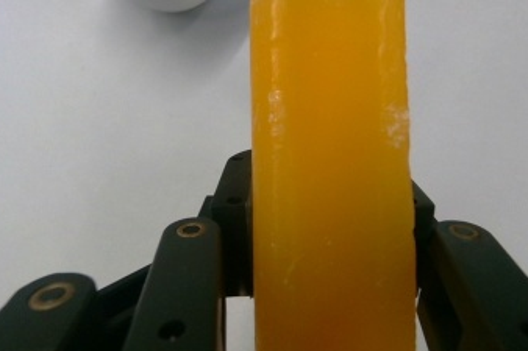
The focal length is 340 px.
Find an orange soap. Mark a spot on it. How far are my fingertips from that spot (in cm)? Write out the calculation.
Where the fingertips would meet: pixel (301, 172), depth ≈ 10.8 cm
Orange soap: pixel (335, 214), depth ≈ 7.1 cm
Ahead = object depth - fingertip depth = 7.1 - 10.8 = -3.7 cm
Right of the fingertips ≈ 0.6 cm
Down from the fingertips ≈ 1.0 cm
Total distance = sqrt(ahead^2 + right^2 + down^2) = sqrt((-3.7)^2 + 0.6^2 + 1.0^2) = 3.9 cm
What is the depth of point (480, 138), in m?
0.198
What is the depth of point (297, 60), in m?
0.072
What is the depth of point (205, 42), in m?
0.209
